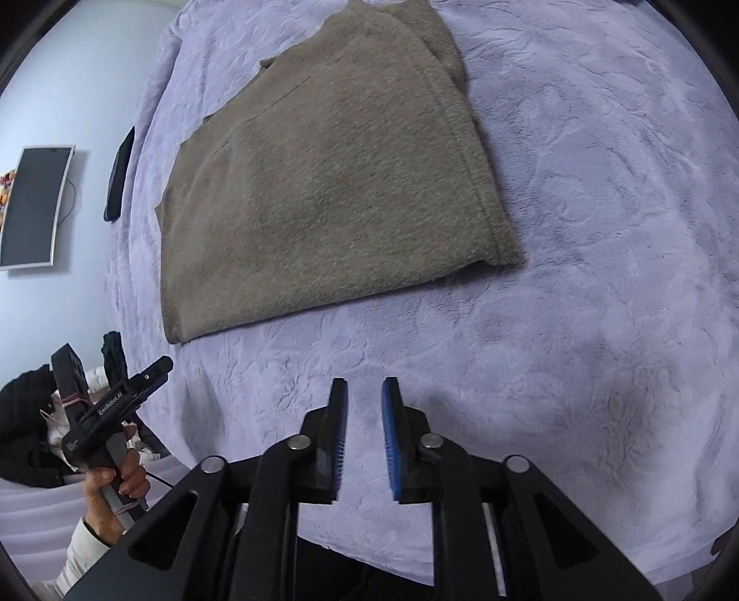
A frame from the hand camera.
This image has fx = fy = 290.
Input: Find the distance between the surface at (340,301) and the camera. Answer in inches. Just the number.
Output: 6.9
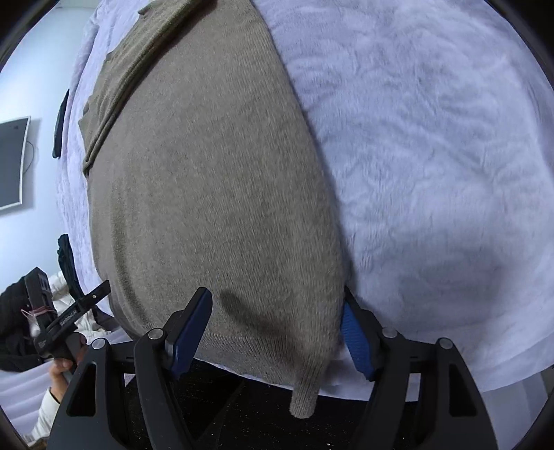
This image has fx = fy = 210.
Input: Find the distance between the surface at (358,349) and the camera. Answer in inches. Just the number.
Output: 2.9
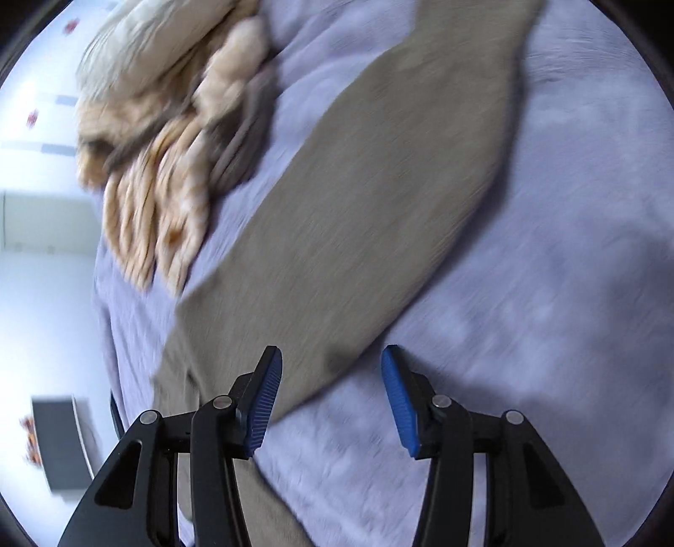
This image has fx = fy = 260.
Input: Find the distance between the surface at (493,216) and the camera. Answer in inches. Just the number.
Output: 4.5
